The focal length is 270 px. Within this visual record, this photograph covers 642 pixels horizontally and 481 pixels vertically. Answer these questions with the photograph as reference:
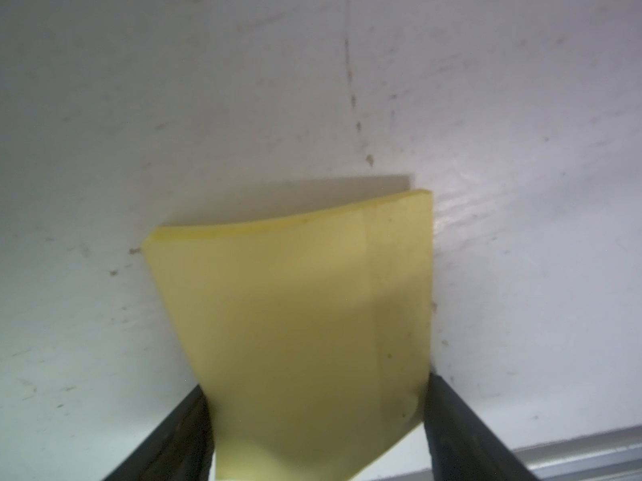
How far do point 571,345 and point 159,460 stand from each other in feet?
0.358

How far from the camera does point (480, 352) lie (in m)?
0.073

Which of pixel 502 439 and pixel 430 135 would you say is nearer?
pixel 430 135

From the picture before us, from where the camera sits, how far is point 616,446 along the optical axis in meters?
0.086

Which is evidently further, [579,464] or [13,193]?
[579,464]

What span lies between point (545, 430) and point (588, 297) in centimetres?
4.6

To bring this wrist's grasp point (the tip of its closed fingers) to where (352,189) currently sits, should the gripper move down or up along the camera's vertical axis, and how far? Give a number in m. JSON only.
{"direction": "up", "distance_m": 0.060}

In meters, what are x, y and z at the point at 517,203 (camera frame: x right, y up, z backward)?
(0.044, 0.008, -0.059)

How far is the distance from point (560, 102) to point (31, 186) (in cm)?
11.3

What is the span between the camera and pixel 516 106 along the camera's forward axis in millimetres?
52

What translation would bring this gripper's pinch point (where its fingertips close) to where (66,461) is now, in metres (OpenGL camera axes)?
(-0.094, -0.025, -0.004)

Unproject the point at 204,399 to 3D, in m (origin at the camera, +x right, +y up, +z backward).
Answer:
(-0.036, -0.046, -0.085)

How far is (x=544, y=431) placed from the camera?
0.084 m

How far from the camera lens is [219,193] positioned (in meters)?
0.061

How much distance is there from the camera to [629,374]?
0.075 metres

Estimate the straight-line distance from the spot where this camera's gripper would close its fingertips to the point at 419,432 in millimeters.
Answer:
35

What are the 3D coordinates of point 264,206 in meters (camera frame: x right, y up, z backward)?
(-0.013, 0.007, -0.062)

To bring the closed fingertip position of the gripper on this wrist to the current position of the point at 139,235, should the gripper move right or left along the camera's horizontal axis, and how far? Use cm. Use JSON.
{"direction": "left", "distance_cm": 4.6}

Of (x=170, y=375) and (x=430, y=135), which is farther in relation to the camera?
(x=170, y=375)

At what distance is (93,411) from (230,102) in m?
0.100

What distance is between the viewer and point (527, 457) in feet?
0.290

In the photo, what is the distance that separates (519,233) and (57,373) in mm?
133

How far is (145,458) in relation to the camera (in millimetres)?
64

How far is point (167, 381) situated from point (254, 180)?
64 mm

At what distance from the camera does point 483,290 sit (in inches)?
2.65
